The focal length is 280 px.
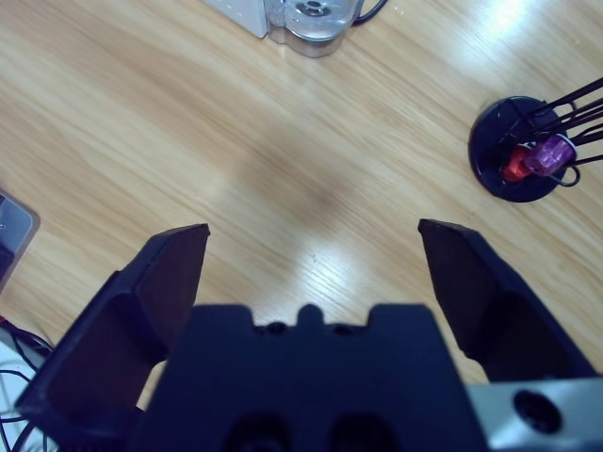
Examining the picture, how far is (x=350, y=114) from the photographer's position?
28.8 cm

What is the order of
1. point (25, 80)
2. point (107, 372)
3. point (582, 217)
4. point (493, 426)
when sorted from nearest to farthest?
1. point (493, 426)
2. point (107, 372)
3. point (25, 80)
4. point (582, 217)

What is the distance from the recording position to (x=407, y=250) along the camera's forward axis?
0.974ft

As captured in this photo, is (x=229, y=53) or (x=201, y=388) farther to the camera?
(x=229, y=53)

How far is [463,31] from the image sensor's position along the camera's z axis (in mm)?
290

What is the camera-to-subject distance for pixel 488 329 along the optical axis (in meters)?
0.078

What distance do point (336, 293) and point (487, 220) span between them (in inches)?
7.08

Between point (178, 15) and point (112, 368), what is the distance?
34.0cm

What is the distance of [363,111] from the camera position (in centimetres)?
28.9

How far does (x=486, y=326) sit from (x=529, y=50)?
0.369m

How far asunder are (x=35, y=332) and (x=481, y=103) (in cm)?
52.3

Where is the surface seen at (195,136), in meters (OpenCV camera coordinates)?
(-0.115, -0.104, 0.280)

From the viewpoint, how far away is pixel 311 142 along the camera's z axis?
0.942 ft

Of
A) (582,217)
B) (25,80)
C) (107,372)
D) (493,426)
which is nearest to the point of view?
(493,426)

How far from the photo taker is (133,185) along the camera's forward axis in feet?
0.916

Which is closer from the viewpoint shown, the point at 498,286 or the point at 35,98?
the point at 498,286

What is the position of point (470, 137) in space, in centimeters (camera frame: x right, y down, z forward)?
(16.9, -10.7, 29.4)

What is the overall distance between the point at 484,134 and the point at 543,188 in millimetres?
86

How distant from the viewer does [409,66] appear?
0.289 meters

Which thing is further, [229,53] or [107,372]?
[229,53]

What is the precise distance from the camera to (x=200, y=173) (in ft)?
0.926

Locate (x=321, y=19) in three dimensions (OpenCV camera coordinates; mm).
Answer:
(10, -184, 233)

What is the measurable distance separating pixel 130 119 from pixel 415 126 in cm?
28.8
